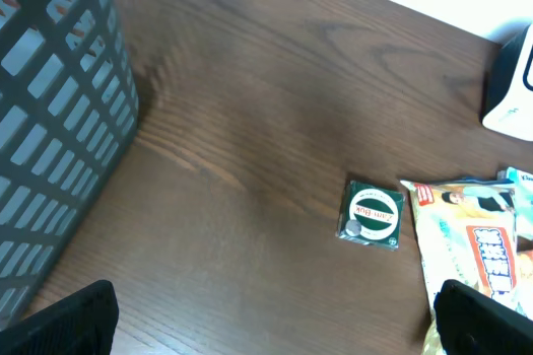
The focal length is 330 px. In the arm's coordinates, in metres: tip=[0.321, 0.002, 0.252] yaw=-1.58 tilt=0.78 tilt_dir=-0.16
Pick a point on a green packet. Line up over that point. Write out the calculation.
Green packet: pixel (371, 206)
Going straight down, the gripper lands at: (236, 292)
Gap right in the image ≈ 0.141 m
Gap up in the image ≈ 0.090 m
Image right, in the arm's axes = (cos(yaw), sin(yaw)) = (cos(-1.58), sin(-1.58)) = (-0.009, -1.000)
Image up, in the arm's axes = (-sin(yaw), cos(yaw)) = (1.000, -0.009)
Move = gap right · image right + gap up · image up = 0.141 · (-0.009, -1.000) + 0.090 · (1.000, -0.009) = (0.089, -0.142) m
Goal = tip + move = (0.321, 0.002) + (0.089, -0.142) = (0.410, -0.140) m
Distance to move = √(0.089² + (-0.142)²) = 0.168 m
Lined up before the move (within 0.02 m)? 0.168 ≥ 0.02, so no
